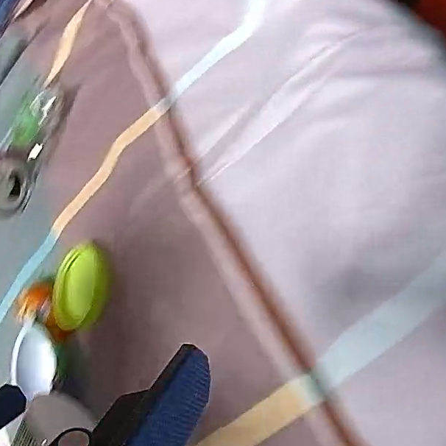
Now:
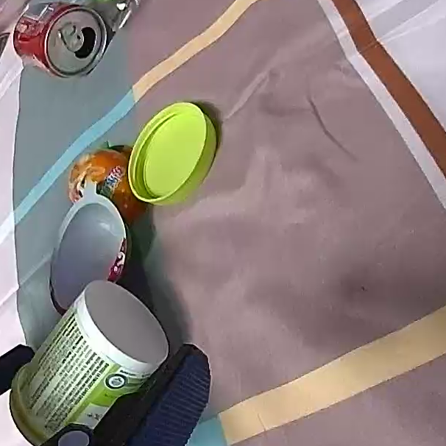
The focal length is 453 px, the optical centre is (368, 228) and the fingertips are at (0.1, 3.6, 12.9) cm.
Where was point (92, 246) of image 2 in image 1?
[37, 366]
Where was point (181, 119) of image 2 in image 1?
[83, 258]
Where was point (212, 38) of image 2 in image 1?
[100, 181]
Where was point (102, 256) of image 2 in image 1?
[44, 374]
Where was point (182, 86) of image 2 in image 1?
[84, 226]
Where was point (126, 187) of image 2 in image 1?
[52, 318]
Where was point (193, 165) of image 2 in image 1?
[92, 299]
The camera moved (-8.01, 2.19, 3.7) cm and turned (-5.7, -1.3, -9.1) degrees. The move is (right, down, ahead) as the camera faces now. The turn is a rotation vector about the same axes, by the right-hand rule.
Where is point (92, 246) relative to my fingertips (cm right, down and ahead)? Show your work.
In image 1: (37, 366)
Lens distortion: too large to triangulate
Estimated depth ≈ 20.7 cm
Right of the camera ≈ -14.6 cm
Down from the camera ≈ 1.0 cm
From the fingertips = (right, down, depth) - fingertips = (-14.6, 1.0, 20.7) - (0.1, 3.6, 12.9) = (-14.7, -2.6, 7.8) cm
Between the fingers? no
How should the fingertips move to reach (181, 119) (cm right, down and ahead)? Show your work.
In image 1: (83, 258)
Lens distortion: too large to triangulate
Estimated depth ≈ 22.3 cm
Right of the camera ≈ -10.0 cm
Down from the camera ≈ -5.8 cm
From the fingertips = (right, down, depth) - fingertips = (-10.0, -5.8, 22.3) - (0.1, 3.6, 12.9) = (-10.1, -9.4, 9.4) cm
Between the fingers? no
